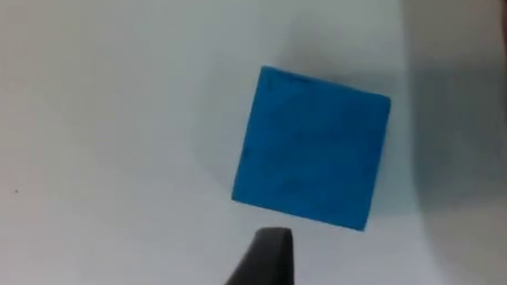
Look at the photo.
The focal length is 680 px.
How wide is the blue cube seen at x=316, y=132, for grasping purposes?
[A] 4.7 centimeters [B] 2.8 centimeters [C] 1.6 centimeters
A
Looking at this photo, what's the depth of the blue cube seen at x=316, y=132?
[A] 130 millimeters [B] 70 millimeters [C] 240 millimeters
C
